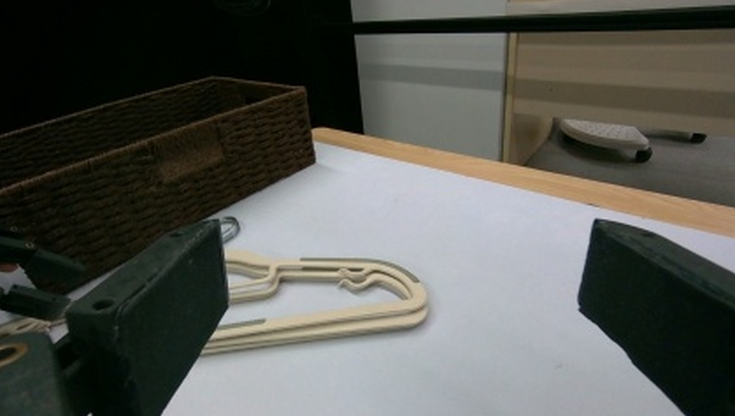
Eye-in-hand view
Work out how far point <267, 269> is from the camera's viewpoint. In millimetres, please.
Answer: That's 385 millimetres.
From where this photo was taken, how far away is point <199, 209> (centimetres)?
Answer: Estimated at 48.4 centimetres.
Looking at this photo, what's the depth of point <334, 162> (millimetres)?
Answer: 602 millimetres or so.
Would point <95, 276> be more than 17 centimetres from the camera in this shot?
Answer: Yes.
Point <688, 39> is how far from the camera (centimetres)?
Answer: Around 106.4 centimetres.
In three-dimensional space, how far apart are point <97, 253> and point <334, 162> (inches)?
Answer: Somewhere around 13.0 inches.
